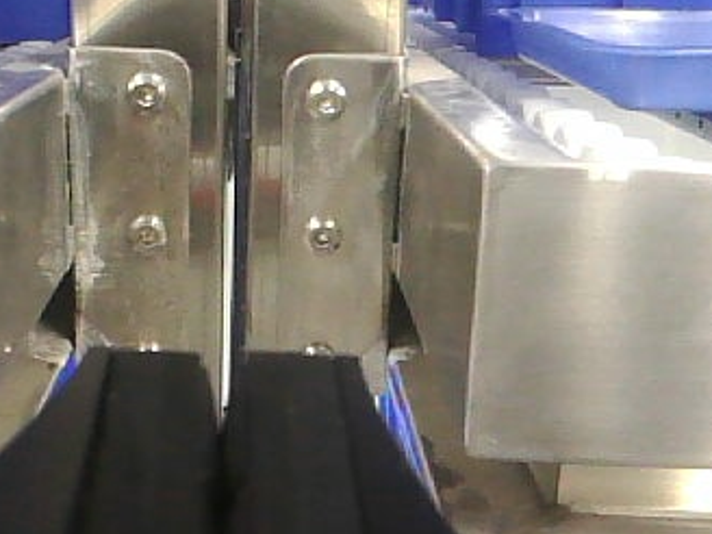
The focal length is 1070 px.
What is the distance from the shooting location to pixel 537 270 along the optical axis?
23.6 cm

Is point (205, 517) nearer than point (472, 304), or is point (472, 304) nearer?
point (205, 517)

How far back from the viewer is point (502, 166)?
229mm

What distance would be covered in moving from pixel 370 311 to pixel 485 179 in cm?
13.0

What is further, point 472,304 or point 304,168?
point 304,168

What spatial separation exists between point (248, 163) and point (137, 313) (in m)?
0.067

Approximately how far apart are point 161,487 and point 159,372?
0.021 m

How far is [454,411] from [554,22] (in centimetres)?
35.9

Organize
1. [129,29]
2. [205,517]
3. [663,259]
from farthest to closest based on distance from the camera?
[129,29], [663,259], [205,517]

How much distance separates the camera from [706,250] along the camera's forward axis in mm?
238

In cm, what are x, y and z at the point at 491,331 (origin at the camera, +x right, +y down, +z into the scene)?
(2.9, 1.4, 24.1)

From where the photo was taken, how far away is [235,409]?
0.101m

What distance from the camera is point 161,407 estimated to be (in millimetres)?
101

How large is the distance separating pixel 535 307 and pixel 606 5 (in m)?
0.496

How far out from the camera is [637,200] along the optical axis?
23.4 centimetres

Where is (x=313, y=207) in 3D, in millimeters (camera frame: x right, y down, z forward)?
(-14, -19, 349)

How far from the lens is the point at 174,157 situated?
34.1 cm

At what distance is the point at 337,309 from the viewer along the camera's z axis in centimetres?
35.7

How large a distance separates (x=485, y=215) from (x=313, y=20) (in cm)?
13.0

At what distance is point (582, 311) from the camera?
0.787ft

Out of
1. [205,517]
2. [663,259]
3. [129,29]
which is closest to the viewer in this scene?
[205,517]

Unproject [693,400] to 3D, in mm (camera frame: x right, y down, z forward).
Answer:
(71, 28, 248)

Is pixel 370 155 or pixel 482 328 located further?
pixel 370 155
